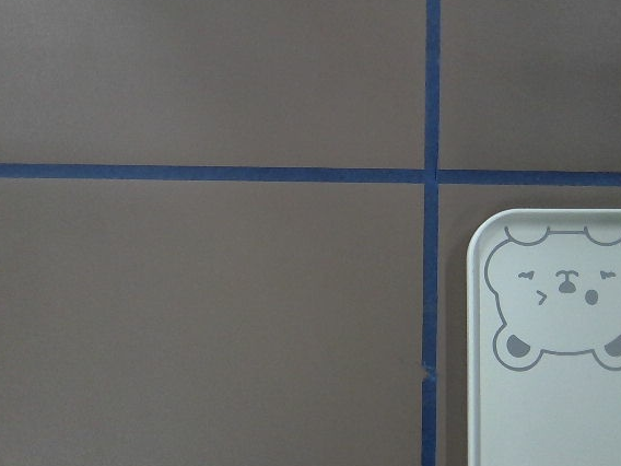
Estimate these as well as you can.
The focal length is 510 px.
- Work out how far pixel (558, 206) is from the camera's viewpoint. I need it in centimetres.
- Around 35.3 cm
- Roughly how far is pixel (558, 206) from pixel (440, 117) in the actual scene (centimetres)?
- Around 10.2 cm
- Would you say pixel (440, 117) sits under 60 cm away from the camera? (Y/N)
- Y
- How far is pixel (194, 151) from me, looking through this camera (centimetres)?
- Around 35.4 cm
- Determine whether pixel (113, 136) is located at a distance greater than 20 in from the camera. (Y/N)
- N
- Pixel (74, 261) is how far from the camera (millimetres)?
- Around 351 mm
